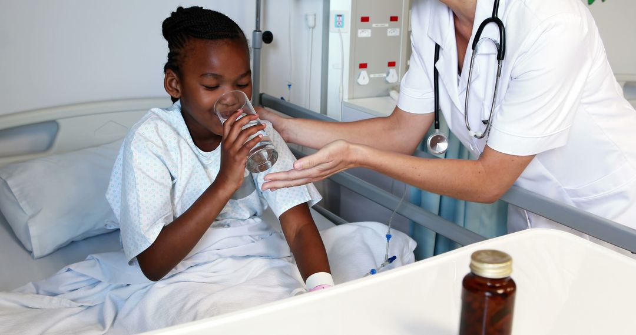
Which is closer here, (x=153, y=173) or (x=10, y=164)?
(x=153, y=173)

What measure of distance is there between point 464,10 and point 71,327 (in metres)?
1.21

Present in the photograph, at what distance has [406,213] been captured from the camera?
1.76 metres

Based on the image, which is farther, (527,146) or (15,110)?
(15,110)

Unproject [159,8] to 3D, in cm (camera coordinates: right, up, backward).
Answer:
(-66, 67, -246)

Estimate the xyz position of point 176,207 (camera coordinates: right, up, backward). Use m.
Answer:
(-0.37, -0.11, -1.55)

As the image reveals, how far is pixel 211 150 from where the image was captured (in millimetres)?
1619

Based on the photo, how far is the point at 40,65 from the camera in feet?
7.45

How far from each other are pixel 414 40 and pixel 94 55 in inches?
54.1

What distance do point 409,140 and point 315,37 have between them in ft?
3.62

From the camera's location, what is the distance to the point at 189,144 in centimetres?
158

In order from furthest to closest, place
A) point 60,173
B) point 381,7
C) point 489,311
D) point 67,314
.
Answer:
point 381,7 → point 60,173 → point 67,314 → point 489,311

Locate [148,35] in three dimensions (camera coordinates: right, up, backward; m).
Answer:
(-0.71, 0.55, -2.45)

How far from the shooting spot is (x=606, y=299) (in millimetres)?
834

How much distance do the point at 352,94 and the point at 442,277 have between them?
72.2 inches

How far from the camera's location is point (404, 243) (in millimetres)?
1887

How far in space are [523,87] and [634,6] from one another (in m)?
2.66

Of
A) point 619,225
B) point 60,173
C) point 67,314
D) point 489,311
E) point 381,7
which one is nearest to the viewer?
point 489,311

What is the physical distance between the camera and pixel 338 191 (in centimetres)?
252

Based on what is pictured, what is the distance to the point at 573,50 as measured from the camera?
3.98ft

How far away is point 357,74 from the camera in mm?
2596

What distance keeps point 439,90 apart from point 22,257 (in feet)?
4.59

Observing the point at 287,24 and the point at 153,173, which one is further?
the point at 287,24
